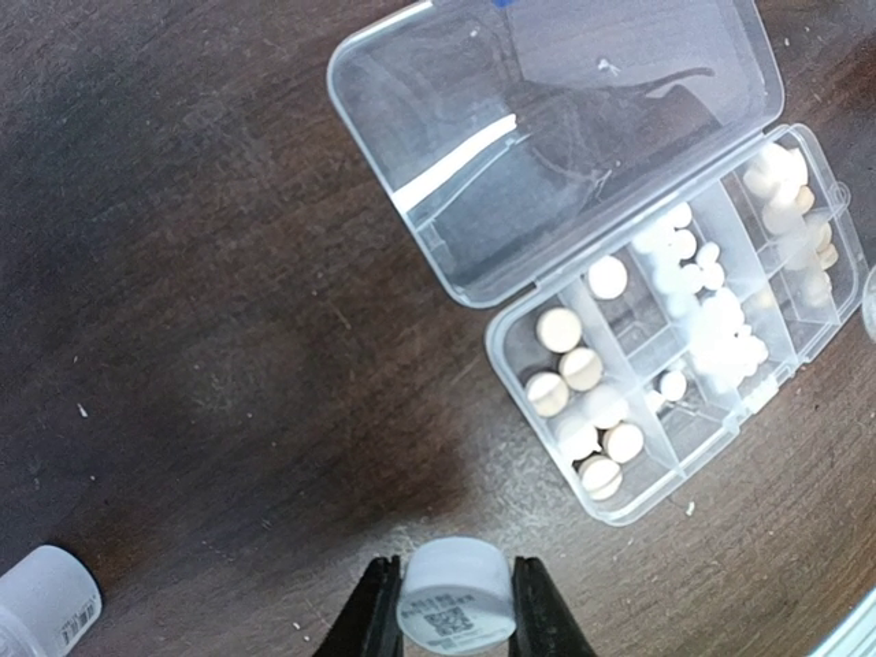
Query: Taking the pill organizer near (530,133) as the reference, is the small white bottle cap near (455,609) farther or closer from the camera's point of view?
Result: closer
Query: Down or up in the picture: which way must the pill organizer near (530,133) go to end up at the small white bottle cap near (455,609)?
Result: down
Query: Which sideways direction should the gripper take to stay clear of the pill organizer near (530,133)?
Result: left
